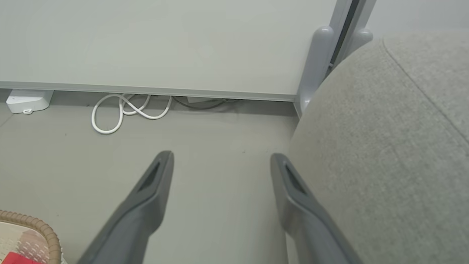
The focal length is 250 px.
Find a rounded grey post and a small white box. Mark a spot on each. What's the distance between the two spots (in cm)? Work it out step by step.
Rounded grey post: pixel (314, 63), depth ≈ 52.6 cm
Small white box: pixel (28, 101), depth ≈ 62.2 cm
Difference in the image plane ≈ 70.3 cm
Depth difference = 62.2 − 52.6 = 9.6 cm
Distance = √(difference in the image plane² + depth difference²) = √(70.3² + 9.6²) = 71.0 cm
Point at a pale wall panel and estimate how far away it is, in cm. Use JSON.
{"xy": [130, 23], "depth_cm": 48.6}
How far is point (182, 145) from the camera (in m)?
0.572
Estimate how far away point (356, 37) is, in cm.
48.7
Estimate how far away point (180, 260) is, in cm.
39.6
